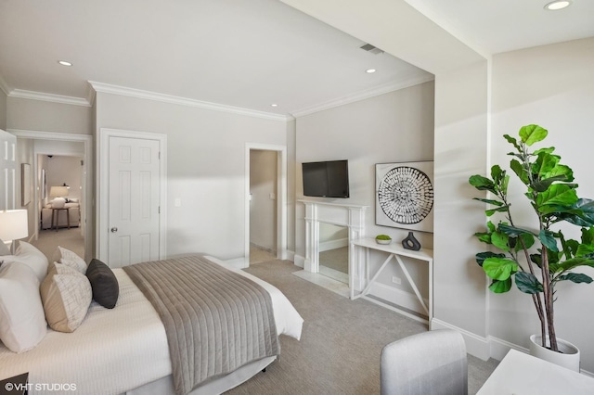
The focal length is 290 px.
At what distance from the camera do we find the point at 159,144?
13.6ft

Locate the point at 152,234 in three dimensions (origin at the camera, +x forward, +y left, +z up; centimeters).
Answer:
(413, 205, -52)

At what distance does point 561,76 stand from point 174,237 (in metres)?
4.64

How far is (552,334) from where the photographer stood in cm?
204

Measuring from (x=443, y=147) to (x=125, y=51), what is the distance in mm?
3158

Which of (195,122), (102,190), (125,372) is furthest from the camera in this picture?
(195,122)

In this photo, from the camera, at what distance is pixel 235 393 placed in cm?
210

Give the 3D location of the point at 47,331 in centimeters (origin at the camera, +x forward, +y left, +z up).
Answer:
(170, 146, -79)

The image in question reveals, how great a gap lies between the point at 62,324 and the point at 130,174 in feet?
8.60

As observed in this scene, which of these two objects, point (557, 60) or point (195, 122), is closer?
point (557, 60)

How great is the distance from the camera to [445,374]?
124cm

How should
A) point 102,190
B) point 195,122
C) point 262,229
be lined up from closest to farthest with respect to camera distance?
1. point 102,190
2. point 195,122
3. point 262,229

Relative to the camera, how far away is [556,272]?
2.10 meters

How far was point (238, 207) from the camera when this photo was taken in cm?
496

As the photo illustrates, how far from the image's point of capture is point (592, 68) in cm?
211

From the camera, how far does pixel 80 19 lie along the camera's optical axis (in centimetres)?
225

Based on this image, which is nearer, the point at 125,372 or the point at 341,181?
the point at 125,372

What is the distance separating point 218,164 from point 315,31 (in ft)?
9.42

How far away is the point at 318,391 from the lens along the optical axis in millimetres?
2109

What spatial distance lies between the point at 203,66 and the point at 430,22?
2.25 metres

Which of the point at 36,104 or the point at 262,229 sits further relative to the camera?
the point at 262,229

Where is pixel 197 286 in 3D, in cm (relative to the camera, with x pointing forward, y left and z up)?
(240, 83, -74)

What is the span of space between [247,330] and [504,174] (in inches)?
89.4
